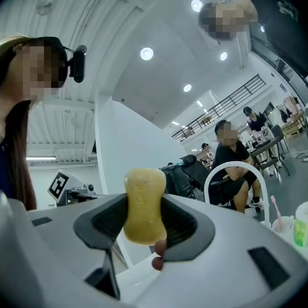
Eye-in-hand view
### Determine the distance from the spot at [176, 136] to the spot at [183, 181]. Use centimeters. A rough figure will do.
Roughly 557cm.

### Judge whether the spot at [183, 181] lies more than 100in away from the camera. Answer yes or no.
no

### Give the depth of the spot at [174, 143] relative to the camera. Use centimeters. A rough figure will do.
379cm from the camera.

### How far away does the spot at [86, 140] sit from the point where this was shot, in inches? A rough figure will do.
Its depth is about 84in.

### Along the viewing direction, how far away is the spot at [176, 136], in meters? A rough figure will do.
I'd estimate 6.97m.

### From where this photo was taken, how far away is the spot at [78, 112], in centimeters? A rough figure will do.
148cm from the camera.

